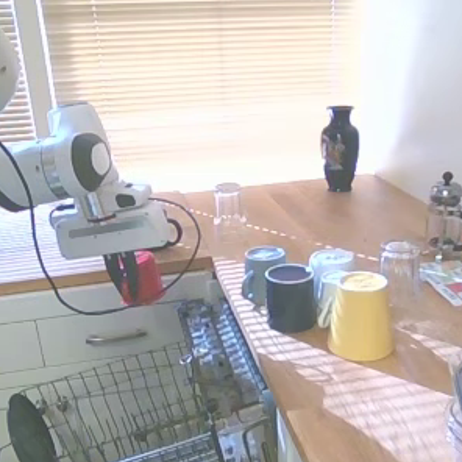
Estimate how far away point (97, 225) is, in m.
1.039
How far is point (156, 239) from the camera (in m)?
1.025
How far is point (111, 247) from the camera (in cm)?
105.0
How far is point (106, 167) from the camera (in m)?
0.936
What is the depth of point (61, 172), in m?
0.875
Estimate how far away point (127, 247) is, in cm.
104.4
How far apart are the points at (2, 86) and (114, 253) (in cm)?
41.5
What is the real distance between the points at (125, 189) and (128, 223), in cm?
6.0
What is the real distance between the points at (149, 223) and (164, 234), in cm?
3.4
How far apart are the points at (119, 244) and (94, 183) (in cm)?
16.1
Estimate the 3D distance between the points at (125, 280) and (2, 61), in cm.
47.5
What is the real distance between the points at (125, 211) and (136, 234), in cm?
4.7
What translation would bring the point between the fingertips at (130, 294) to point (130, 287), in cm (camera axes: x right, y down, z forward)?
0.3, -1.2, -2.0
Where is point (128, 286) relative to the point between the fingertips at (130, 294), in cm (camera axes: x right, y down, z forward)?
0.1, -1.4, -2.1
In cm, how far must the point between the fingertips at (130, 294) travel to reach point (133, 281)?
2.8
